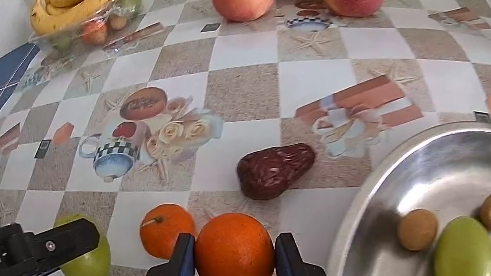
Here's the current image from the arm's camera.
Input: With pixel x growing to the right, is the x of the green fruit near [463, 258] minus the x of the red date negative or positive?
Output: positive
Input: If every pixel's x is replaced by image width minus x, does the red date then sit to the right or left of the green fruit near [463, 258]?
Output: right
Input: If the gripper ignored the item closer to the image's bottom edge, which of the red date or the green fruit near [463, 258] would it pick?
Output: the red date
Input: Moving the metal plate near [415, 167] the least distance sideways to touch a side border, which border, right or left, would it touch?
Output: right
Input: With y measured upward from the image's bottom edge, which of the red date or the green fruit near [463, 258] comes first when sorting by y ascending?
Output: the green fruit
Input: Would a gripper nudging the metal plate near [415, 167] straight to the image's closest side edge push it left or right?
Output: right
